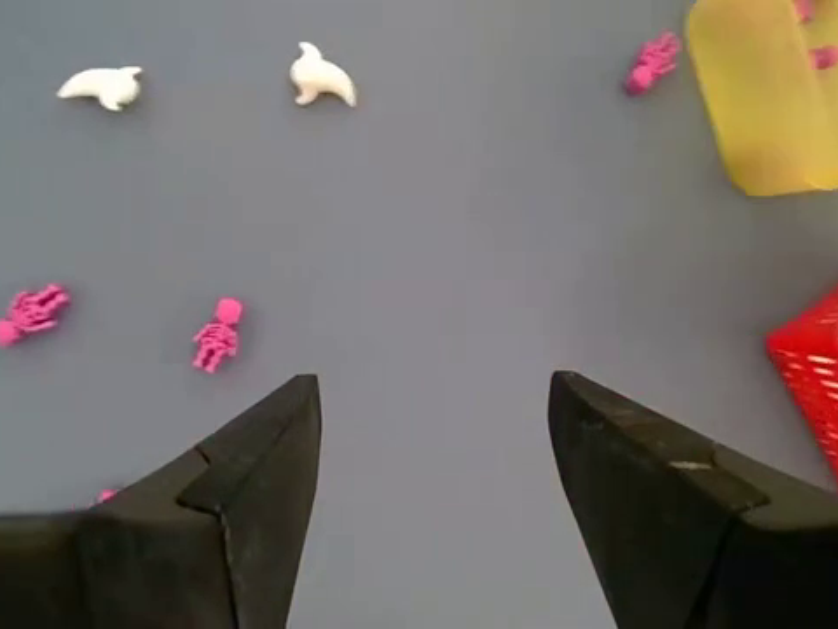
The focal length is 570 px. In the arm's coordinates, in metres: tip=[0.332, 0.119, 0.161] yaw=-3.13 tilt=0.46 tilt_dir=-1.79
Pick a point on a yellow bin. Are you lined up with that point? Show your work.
Yellow bin: at (823, 130)
Spot straight below the gripper: (365, 382)
Gap right in the image ~ 0.190 m
Gap up in the image ~ 0.107 m
Image right, in the arm's axes = (cos(yaw), sin(yaw)) = (cos(-3.13), sin(-3.13)) = (-1.000, -0.012)
Image up, in the arm's axes = (-sin(yaw), cos(yaw)) = (0.012, -1.000)
Move = gap right * image right + gap up * image up = 0.190 * (-1.000, -0.012) + 0.107 * (0.012, -1.000) = (-0.189, -0.109) m
New position = tip + move = (0.332, 0.119) + (-0.189, -0.109) = (0.143, 0.010) m
Distance to move = sqrt((-0.189)**2 + (-0.109)**2) = 0.218 m
Lined up (within 0.02 m)? 0.218 >= 0.02, so no
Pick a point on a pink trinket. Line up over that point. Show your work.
Pink trinket: at (217, 338)
Spot straight below the gripper: (365, 382)
Gap right in the image ~ -0.067 m
Gap up in the image ~ 0.020 m
Image right, in the arm's axes = (cos(yaw), sin(yaw)) = (cos(-3.13), sin(-3.13)) = (-1.000, -0.012)
Image up, in the arm's axes = (-sin(yaw), cos(yaw)) = (0.012, -1.000)
Move = gap right * image right + gap up * image up = -0.067 * (-1.000, -0.012) + 0.020 * (0.012, -1.000) = (0.067, -0.019) m
New position = tip + move = (0.332, 0.119) + (0.067, -0.019) = (0.399, 0.100) m
Distance to move = sqrt(0.067**2 + (-0.019)**2) = 0.070 m
Lined up to begin with (within 0.02 m)? 0.070 >= 0.02, so no
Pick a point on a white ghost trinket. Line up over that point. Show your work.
White ghost trinket: at (109, 84)
Spot straight below the gripper: (365, 382)
Gap right in the image ~ -0.114 m
Gap up in the image ~ 0.130 m
Image right, in the arm's axes = (cos(yaw), sin(yaw)) = (cos(-3.13), sin(-3.13)) = (-1.000, -0.012)
Image up, in the arm's axes = (-sin(yaw), cos(yaw)) = (0.012, -1.000)
Move = gap right * image right + gap up * image up = -0.114 * (-1.000, -0.012) + 0.130 * (0.012, -1.000) = (0.116, -0.129) m
New position = tip + move = (0.332, 0.119) + (0.116, -0.129) = (0.448, -0.010) m
Distance to move = sqrt(0.116**2 + (-0.129)**2) = 0.173 m
Lined up to begin with (within 0.02 m)? 0.173 >= 0.02, so no
